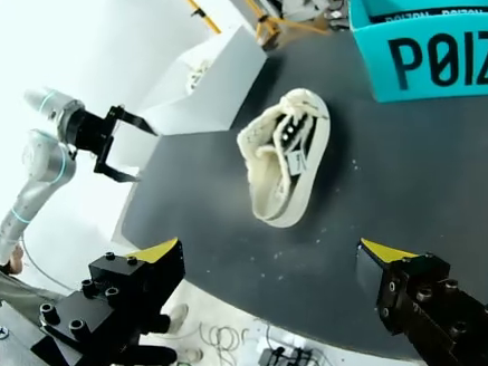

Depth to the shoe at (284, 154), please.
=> 338 mm
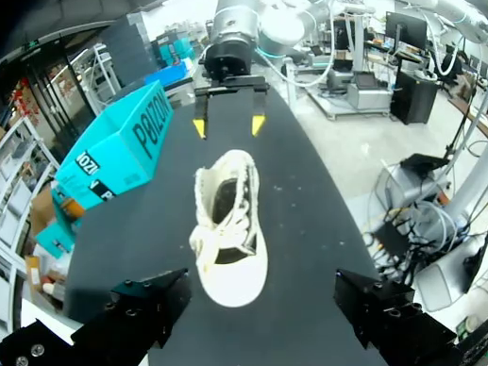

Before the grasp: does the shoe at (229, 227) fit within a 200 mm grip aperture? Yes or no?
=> Yes
